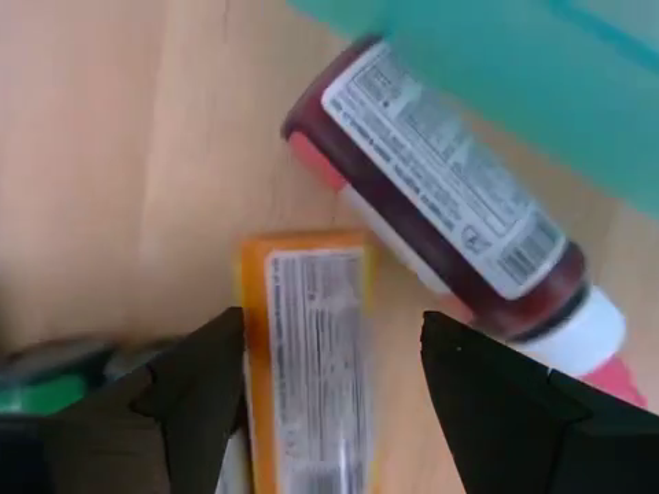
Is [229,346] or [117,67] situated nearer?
[229,346]

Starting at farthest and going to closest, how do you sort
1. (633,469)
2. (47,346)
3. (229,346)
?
(47,346) → (229,346) → (633,469)

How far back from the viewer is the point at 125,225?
0.438 feet

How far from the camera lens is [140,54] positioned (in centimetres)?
12.9

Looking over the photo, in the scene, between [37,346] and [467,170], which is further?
[37,346]

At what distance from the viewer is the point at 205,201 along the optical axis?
0.13 metres

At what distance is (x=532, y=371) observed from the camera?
0.08 metres

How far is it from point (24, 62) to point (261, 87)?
0.07 metres

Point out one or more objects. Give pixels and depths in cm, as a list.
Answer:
- orange bottle [305,358]: 10.3 cm
- dark red bottle [435,192]: 10.1 cm

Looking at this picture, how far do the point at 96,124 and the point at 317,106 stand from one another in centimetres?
7.5

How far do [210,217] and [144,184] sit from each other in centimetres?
2.3

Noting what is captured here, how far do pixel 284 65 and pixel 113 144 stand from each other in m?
0.06

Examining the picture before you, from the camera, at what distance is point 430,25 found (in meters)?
0.13

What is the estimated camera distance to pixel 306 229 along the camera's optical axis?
0.14 m

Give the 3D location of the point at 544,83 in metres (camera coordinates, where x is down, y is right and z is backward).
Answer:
(-0.047, 0.061, -0.133)

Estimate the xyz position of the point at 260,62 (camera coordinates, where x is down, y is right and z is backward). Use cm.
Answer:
(-5.5, -2.1, -13.1)

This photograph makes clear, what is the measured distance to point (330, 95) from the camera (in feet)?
0.32

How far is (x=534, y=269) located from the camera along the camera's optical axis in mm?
102
